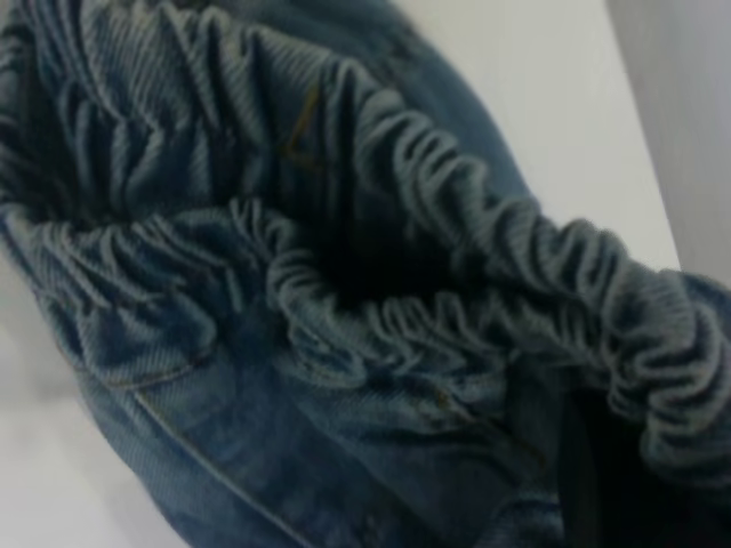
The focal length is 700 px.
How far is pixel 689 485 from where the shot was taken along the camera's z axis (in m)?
0.10

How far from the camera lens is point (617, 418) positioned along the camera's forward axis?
0.366 ft

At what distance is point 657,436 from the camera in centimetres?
10.1

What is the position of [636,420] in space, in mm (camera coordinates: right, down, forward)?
(40, 21, 106)

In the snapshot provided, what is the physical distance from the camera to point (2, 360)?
0.444 feet

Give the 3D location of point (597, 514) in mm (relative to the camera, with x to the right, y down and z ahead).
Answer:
(28, 29, 89)

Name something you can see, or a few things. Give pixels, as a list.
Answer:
- ruffled waistband [456,228]

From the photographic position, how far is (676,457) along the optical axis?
101 mm

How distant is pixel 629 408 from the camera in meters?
0.11

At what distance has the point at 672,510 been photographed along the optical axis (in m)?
0.09

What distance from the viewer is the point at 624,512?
8.9cm
